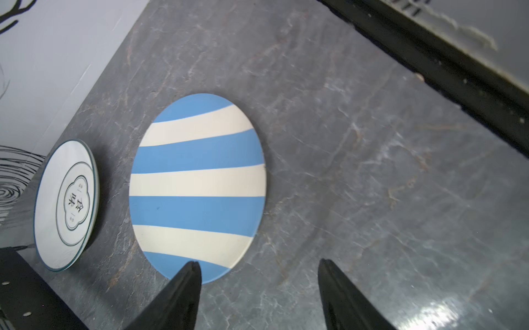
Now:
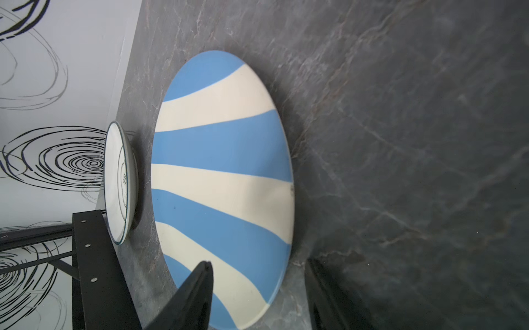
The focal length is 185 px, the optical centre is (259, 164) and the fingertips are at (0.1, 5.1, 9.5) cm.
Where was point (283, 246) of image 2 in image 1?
[259, 200]
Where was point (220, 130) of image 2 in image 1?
[212, 142]
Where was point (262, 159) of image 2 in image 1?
[245, 155]
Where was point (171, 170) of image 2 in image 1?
[155, 177]
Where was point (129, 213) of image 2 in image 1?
[89, 230]
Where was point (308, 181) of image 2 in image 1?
[270, 165]
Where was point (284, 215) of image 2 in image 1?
[259, 184]
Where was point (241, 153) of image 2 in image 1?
[226, 154]
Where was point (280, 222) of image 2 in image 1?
[257, 188]
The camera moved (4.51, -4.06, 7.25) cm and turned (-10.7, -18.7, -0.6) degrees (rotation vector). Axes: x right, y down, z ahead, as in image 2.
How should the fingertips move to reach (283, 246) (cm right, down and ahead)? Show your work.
In image 1: (259, 200)
Lens distortion: small
With the camera's turn undone = (259, 200) rotated by (10.7, 18.7, 0.6) degrees = (321, 166)
Shift in y = 166 - 246 = -80 px
Pixels from centre = 166 - 164 = 2 px
Depth = (focal length * move down - pixels from centre * move ahead) / shift = (185 * (-4.06) - 2 * 7.25) / (-80) = (-751.1 - 14.5) / (-80) = -765.6 / (-80) = 9.6 cm
Right of the camera ~ 1.3 cm
Down from the camera ~ 3.9 cm
Offset = (right, down, depth) - fingertips = (1.3, 3.9, 9.6) - (0.1, 5.1, 9.5) = (1.2, -1.2, 0.1) cm
Would closing now pinch that exact spot? maybe
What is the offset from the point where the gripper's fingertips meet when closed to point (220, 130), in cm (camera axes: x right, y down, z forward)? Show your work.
In image 1: (212, 142)
Lens distortion: small
With the camera's turn undone = (212, 142) rotated by (10.7, 18.7, 0.6) degrees = (273, 106)
Shift in x = 273 - 220 = 53 px
Pixels from centre = 273 - 259 = 14 px
Depth = (focal length * move right - pixels from centre * move ahead) / shift = (185 * 4.51 - 14 * 7.25) / 53 = (834.35 - 101.5) / 53 = 732.85 / 53 = 13.8 cm
Right of the camera = (x - centre x) * depth / focal length = (220 - 259) * 13.8 / 185 = -2.9 cm
Down from the camera = (y - centre y) * depth / focal length = (130 - 164) * 13.8 / 185 = -2.5 cm
Offset = (right, down, depth) - fingertips = (-2.9, -2.5, 13.8) - (0.1, 5.1, 9.5) = (-3.0, -7.6, 4.3) cm
Would closing now pinch that exact spot? no
